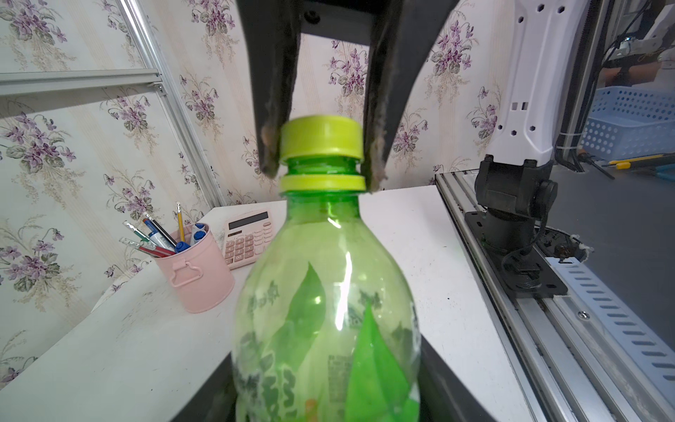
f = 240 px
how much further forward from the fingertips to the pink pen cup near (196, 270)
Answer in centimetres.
The pink pen cup near (196, 270): 23.2 cm.
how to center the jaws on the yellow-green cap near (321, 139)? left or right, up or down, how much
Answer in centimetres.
Translate 0.4 cm left and 7.3 cm up.
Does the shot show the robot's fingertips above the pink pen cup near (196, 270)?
No.
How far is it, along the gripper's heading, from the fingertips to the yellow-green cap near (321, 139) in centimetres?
I'd say 1.1 cm.
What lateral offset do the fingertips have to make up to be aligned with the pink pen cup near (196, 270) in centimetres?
About 21.7 cm left.
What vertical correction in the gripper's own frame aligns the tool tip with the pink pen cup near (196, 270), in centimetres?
Move 16.5 cm down.
